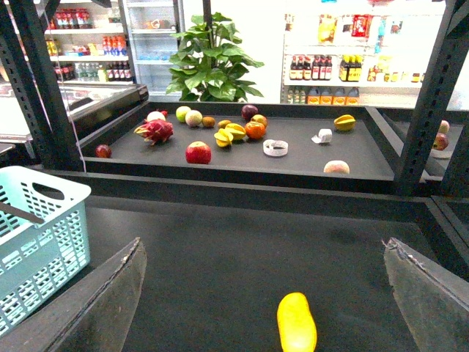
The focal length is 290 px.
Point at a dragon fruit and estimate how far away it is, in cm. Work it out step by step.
Pixel: (155, 131)
Opposite edges: (146, 120), (165, 141)
Size in the image = sqrt((165 - 146)**2 + (141 - 120)**2) = 28 px
Physical size ~ 12.4 cm
Depth = focal length * physical size / size in the image = 290 * 12.4 / 28 = 128.4 cm
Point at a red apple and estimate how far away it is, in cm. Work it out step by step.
Pixel: (198, 152)
Opposite edges: (185, 152), (210, 152)
Size in the image = 210 - 185 = 25 px
Physical size ~ 9.1 cm
Depth = focal length * physical size / size in the image = 290 * 9.1 / 25 = 105.6 cm
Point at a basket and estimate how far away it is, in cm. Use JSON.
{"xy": [41, 256], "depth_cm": 52.3}
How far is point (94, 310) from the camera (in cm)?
7.1
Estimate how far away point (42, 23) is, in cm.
86.2
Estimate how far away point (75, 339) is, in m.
0.065
